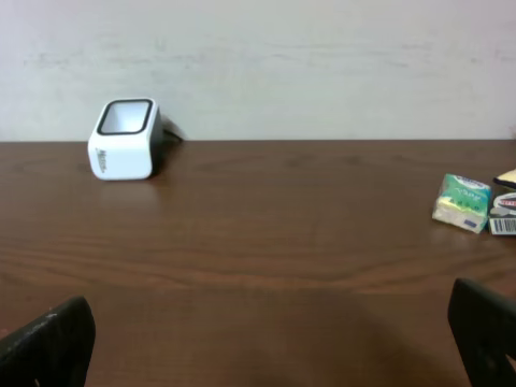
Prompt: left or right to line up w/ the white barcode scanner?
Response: left

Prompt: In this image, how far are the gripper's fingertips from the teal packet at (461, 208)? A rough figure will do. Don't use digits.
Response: thirty-six centimetres

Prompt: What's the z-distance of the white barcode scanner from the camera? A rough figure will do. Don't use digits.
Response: forty-eight centimetres

